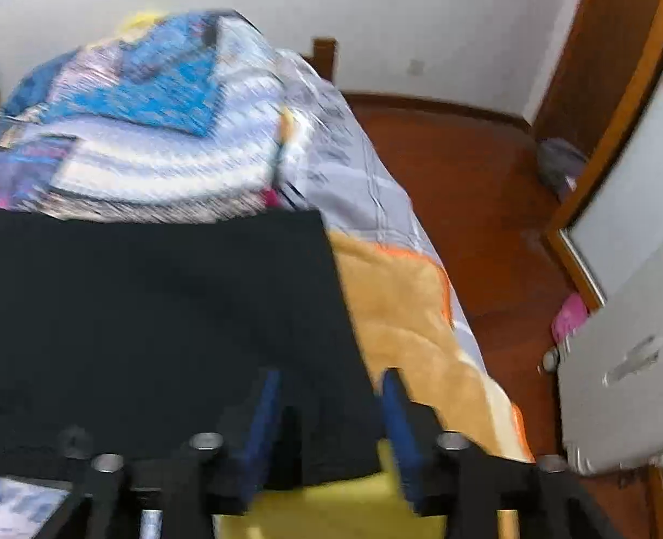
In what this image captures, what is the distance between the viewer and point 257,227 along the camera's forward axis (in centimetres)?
25.4

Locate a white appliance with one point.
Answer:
(662,349)

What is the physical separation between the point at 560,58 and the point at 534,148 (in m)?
0.644

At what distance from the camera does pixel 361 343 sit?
0.678 ft

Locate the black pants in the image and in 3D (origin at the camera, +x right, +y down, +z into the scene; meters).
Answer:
(119, 317), at (-0.137, 0.028, 0.185)

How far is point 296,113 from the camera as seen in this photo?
392mm

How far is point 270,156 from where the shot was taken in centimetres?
33.0

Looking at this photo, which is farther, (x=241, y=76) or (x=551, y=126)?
(x=551, y=126)

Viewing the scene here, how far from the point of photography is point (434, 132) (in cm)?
156.2

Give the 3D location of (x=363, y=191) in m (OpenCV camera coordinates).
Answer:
(0.034, -0.084, 0.354)

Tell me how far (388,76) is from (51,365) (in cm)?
180.6

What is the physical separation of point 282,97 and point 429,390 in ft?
1.290

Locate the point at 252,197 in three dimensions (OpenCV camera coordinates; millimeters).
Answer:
(-70, -64, 286)

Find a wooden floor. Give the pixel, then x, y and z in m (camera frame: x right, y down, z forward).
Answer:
(472, 197), at (0.562, -0.295, 1.244)

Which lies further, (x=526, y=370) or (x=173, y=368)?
(x=526, y=370)

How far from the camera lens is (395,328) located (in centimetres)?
22.2

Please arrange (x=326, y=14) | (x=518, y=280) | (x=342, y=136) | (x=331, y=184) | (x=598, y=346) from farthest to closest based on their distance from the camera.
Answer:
(x=326, y=14) → (x=518, y=280) → (x=598, y=346) → (x=342, y=136) → (x=331, y=184)

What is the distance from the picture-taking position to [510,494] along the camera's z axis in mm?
59

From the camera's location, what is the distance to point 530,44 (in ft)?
4.580

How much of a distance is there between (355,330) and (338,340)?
17 millimetres
